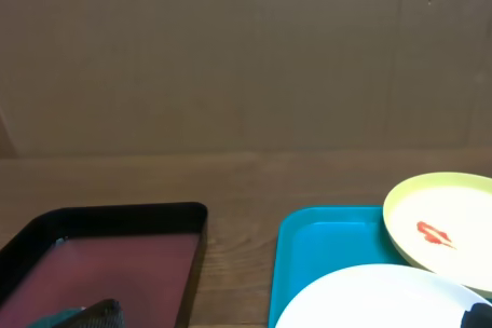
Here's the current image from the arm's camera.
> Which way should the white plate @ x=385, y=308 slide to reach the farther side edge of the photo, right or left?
left
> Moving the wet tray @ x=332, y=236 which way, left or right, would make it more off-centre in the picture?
right
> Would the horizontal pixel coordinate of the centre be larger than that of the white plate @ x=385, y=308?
no
